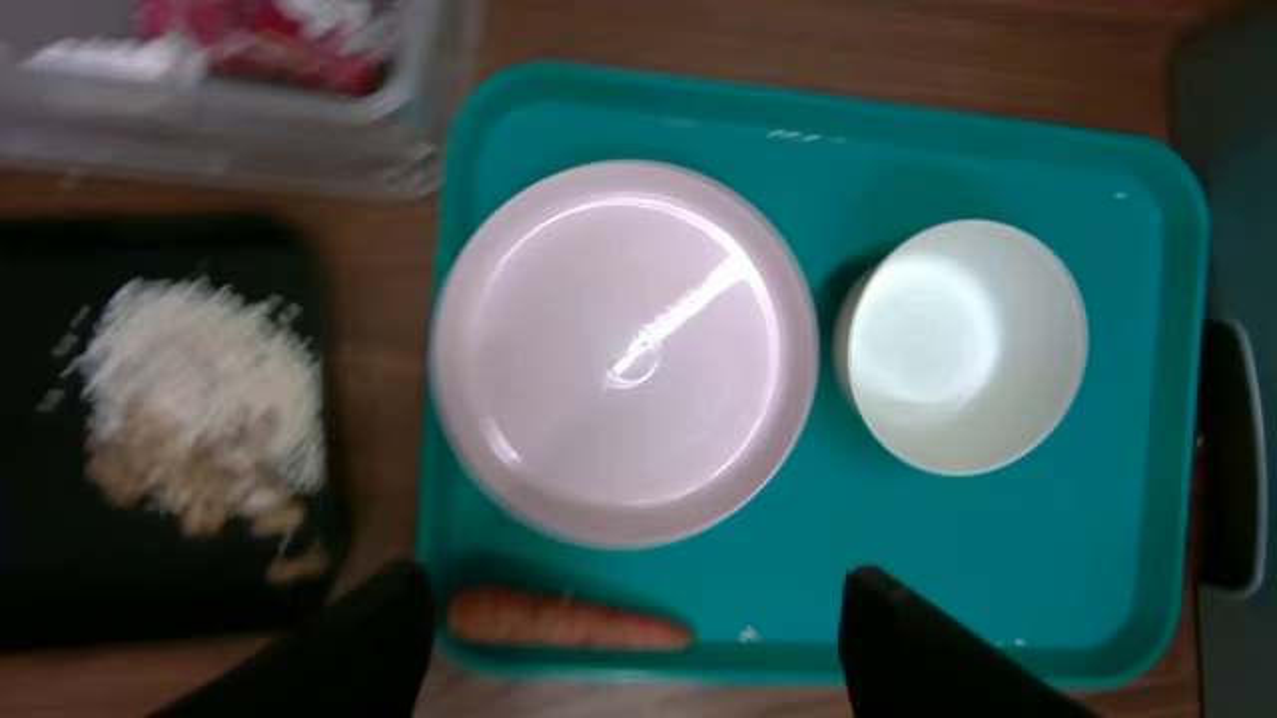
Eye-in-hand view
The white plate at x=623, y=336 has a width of 19 centimeters.
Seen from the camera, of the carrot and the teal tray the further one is the teal tray.
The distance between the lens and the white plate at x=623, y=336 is 33 centimeters.
